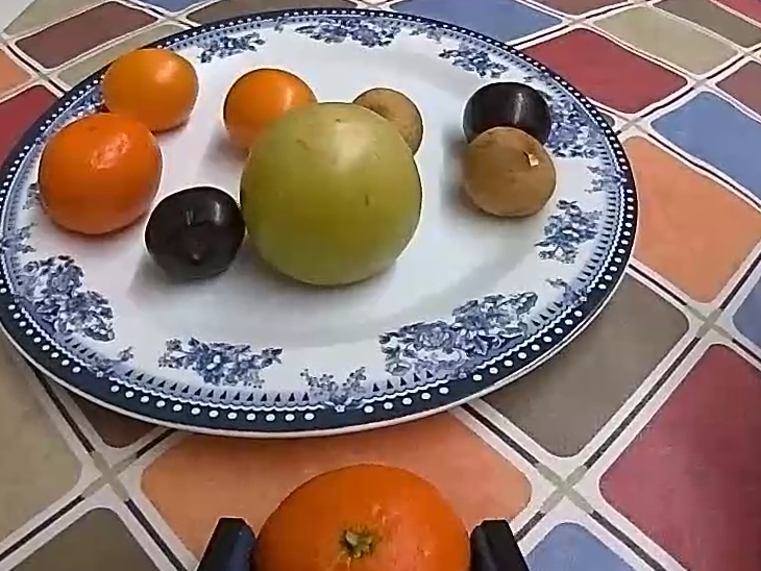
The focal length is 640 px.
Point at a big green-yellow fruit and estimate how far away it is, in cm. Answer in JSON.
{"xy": [330, 185], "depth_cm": 15.0}
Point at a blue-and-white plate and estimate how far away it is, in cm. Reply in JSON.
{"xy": [244, 350], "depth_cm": 15.7}
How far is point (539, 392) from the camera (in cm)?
15.9
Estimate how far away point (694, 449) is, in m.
0.149
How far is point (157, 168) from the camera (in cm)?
18.3
